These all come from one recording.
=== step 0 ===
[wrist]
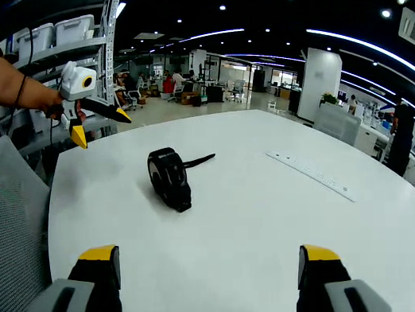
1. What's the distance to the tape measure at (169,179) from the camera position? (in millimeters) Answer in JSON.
{"result_mm": 252}
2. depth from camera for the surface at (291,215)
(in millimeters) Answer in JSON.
{"result_mm": 263}
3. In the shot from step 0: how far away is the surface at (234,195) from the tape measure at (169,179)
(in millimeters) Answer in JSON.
{"result_mm": 130}
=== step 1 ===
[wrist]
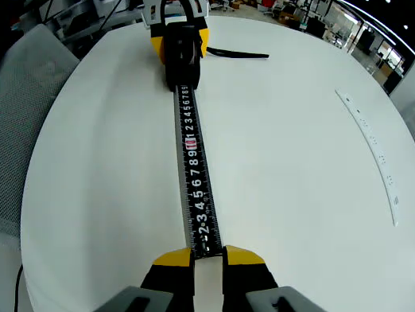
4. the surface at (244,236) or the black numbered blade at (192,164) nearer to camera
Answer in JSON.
{"result": "surface at (244,236)"}
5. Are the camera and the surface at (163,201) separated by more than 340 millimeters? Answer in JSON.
{"result": false}
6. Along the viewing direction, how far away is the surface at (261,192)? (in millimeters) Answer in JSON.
{"result_mm": 150}
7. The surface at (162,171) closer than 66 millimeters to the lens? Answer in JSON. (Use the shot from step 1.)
{"result": false}
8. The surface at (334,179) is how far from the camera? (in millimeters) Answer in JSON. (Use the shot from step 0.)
{"result_mm": 376}
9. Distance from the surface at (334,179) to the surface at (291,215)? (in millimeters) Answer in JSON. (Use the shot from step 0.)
{"result_mm": 241}
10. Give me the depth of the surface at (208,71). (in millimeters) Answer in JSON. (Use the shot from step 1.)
{"result_mm": 239}
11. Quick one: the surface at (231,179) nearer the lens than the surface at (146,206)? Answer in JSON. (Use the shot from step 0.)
{"result": false}
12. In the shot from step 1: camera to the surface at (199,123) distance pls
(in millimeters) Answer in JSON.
{"result_mm": 174}
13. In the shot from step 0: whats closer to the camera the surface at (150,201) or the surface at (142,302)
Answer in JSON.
{"result": "surface at (142,302)"}
